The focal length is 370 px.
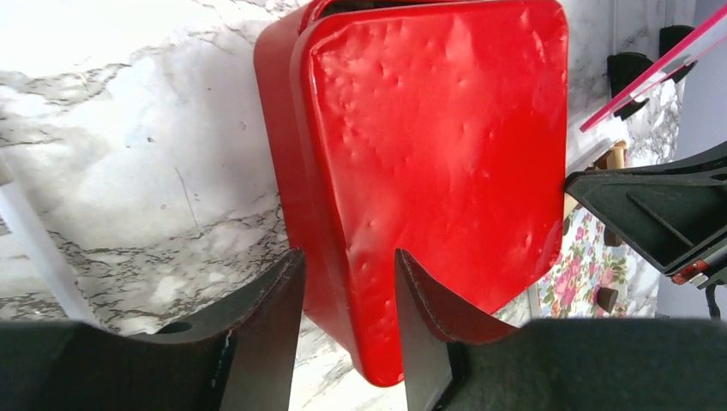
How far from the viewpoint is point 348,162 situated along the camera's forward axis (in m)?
0.152

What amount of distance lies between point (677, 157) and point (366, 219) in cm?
71.4

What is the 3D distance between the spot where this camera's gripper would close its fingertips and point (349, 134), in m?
0.049

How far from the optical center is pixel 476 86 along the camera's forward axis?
0.187 metres

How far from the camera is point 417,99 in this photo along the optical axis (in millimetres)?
168

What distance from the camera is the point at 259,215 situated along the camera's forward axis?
8.10 inches

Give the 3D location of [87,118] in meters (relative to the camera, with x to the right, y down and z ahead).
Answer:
(-0.117, -0.038, 0.154)

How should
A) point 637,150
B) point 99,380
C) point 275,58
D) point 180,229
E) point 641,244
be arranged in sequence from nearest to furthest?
1. point 99,380
2. point 275,58
3. point 180,229
4. point 641,244
5. point 637,150

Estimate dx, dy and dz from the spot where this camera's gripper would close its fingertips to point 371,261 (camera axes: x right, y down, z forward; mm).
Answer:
(9, 5, 20)

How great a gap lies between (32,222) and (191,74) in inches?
3.49

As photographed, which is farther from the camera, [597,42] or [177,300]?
[597,42]

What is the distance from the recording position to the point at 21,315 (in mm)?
154

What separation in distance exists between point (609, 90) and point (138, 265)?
19.50 inches

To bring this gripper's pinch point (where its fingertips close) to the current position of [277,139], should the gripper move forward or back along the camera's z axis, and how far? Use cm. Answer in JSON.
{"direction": "forward", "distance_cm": 3.5}

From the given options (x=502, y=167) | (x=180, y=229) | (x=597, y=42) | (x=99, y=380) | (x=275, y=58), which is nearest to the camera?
(x=99, y=380)

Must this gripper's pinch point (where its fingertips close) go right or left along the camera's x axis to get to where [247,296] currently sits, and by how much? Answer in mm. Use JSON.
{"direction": "left", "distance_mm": 24}

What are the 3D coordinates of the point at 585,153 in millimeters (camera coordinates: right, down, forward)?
(243, -62, 410)

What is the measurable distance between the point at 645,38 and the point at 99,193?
0.593m

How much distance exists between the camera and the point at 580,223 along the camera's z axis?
43.6 cm

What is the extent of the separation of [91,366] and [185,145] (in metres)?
0.161

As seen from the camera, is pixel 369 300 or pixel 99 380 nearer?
pixel 99 380

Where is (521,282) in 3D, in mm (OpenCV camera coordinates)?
(104, 49, 248)

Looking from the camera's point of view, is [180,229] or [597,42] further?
[597,42]

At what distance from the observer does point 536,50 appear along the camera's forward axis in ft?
0.690

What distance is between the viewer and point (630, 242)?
0.804 feet

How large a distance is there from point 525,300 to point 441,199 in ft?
0.887

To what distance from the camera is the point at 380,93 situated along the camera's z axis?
15.5 centimetres
